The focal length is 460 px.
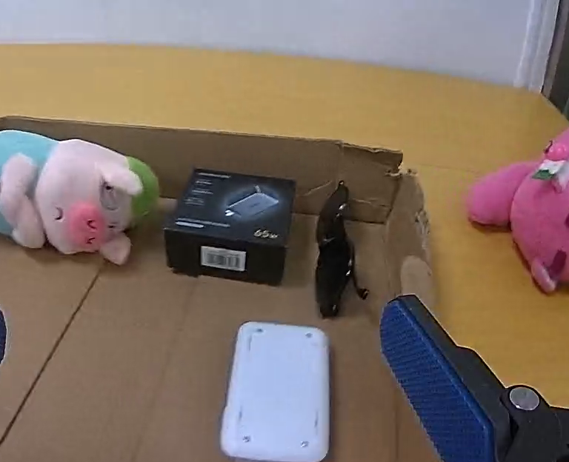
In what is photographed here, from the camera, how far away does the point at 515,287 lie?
415 millimetres

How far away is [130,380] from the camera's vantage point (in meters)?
0.297

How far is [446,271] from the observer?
426 millimetres

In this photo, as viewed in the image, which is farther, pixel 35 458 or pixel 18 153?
pixel 18 153

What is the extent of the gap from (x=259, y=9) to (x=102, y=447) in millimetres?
799

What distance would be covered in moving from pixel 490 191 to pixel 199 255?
324 millimetres

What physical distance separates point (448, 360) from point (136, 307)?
0.994 ft

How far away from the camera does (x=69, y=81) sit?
0.689 m

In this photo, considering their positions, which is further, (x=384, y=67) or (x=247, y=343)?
(x=384, y=67)

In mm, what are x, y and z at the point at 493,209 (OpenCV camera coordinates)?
(232, -16, 464)

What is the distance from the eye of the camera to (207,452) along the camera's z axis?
26.6 centimetres

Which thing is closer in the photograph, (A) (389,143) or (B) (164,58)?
(A) (389,143)

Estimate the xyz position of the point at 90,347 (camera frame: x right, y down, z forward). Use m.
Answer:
(-0.140, 0.091, 0.311)

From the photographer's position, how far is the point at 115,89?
67.3cm

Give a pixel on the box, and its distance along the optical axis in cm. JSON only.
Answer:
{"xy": [116, 366], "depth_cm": 30.4}

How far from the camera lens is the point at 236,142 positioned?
428mm

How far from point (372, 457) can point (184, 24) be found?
0.832m

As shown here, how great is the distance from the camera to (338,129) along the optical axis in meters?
0.632
